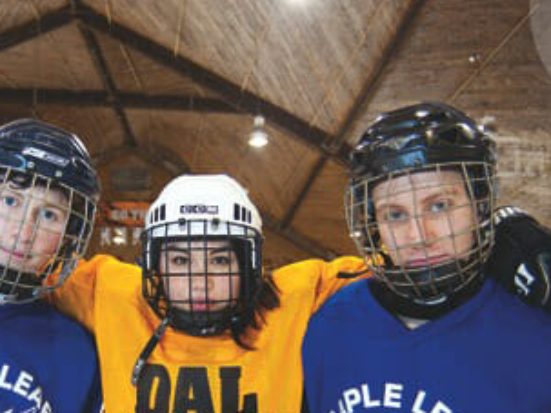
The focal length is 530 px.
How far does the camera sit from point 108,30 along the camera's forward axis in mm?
11881

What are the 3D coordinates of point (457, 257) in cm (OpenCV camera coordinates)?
(40, 12, 125)

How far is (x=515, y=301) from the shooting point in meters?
1.28

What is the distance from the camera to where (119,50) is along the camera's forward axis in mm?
13006

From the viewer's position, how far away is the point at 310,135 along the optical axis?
1124 cm

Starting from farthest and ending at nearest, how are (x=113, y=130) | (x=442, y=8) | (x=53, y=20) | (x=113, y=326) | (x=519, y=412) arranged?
(x=113, y=130), (x=53, y=20), (x=442, y=8), (x=113, y=326), (x=519, y=412)

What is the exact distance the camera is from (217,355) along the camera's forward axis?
1.40m

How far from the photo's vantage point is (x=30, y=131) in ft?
4.38

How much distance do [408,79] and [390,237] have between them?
798cm

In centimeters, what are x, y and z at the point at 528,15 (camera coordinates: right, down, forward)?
(296, -223, 720)

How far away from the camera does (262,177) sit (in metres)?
15.0

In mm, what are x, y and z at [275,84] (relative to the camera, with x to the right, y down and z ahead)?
(-75, -2259, 10587)

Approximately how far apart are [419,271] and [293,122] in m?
10.2

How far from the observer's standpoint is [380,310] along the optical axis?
133 cm

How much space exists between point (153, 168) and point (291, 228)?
5.78m

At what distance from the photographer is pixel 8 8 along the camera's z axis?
34.8 ft

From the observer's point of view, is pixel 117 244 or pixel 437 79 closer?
pixel 437 79

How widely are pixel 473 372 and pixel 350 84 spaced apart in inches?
339

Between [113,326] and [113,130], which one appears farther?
[113,130]

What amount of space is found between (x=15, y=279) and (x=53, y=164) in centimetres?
30

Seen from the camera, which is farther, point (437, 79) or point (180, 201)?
point (437, 79)

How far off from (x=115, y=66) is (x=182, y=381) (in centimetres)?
1350

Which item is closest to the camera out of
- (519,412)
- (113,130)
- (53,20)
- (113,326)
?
(519,412)
